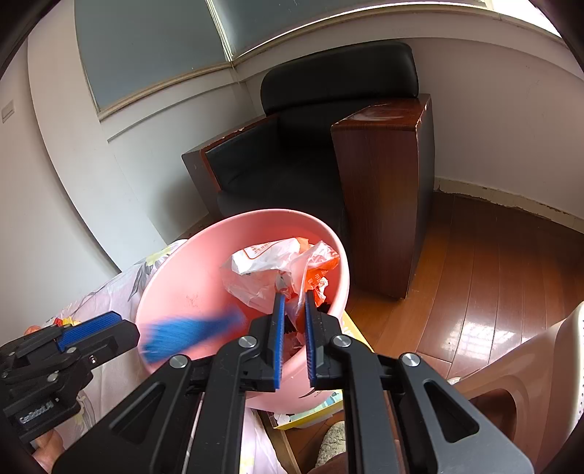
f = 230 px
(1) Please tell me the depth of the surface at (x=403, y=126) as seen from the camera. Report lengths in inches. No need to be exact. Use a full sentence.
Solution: The image puts the surface at (x=403, y=126) at a depth of 13 inches.
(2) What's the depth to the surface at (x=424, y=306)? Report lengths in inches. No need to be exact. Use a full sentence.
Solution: The image puts the surface at (x=424, y=306) at a depth of 24 inches.
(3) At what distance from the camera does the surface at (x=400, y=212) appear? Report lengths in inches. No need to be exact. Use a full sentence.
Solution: In this image, the depth of the surface at (x=400, y=212) is roughly 18 inches.
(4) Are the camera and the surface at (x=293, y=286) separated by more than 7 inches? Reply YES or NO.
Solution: NO.
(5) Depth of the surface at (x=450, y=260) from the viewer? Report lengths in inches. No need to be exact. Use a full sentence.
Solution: From where the picture was taken, the surface at (x=450, y=260) is about 27 inches away.
